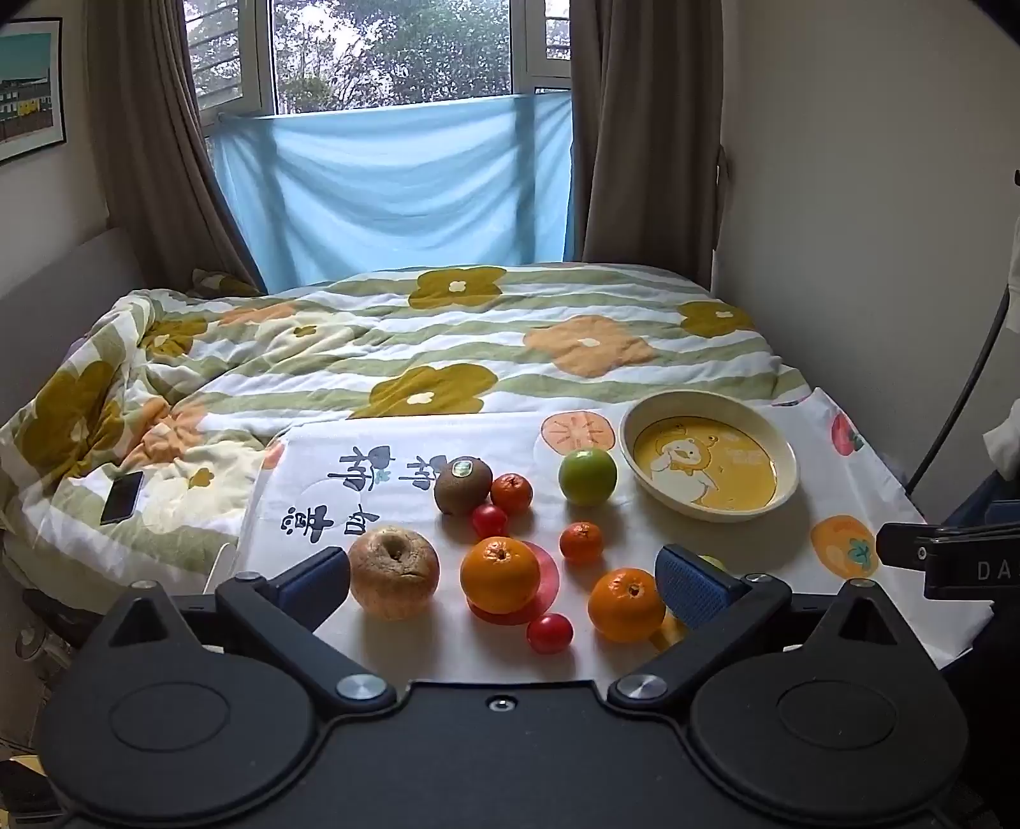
> Find the true width of the kiwi @ (463,485). I need it in mm. Roughly is fine.
49 mm
> What's the camera's distance to the wrinkled apple @ (394,571) in mm? Roughly is fine.
316 mm
> From where the camera stands, is the kiwi @ (463,485) or the flowered quilt @ (447,332) closer?
the kiwi
> If I'm looking through this camera, how far away is the cherry tomato @ (550,633) in mm? Roughly is fine.
316 mm
